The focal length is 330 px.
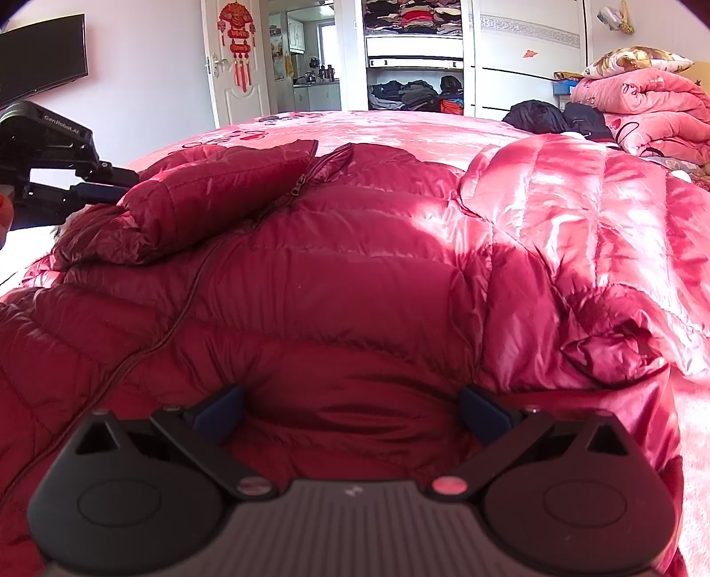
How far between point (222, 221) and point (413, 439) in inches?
6.76

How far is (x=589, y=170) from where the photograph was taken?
0.156m

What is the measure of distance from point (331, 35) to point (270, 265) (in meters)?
5.995

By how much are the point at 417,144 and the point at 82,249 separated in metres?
0.466

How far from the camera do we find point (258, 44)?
6.818 ft

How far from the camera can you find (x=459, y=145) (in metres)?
0.477

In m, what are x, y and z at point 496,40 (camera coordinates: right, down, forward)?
(0.903, -1.718, 1.444)

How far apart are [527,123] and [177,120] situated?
80.13 inches

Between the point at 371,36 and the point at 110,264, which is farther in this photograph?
the point at 371,36

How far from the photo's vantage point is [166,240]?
171mm

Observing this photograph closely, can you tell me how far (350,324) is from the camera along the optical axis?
0.150 meters

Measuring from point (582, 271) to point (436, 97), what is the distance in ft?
7.858

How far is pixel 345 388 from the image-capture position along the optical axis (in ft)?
0.436

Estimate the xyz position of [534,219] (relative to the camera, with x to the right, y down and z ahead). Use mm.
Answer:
(93, -46, 149)

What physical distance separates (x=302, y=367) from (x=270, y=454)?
39 mm

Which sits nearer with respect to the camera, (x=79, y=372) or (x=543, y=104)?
(x=79, y=372)

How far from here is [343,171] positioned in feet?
0.952

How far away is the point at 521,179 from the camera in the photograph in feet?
0.559

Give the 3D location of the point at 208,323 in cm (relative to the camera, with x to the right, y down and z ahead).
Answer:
(-7.5, 0.7, 15.9)

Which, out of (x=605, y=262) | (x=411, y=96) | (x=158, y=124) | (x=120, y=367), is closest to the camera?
(x=605, y=262)

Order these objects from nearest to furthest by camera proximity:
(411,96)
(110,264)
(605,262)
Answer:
(605,262)
(110,264)
(411,96)

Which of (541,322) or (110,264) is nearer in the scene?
(541,322)

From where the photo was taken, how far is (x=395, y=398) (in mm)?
131
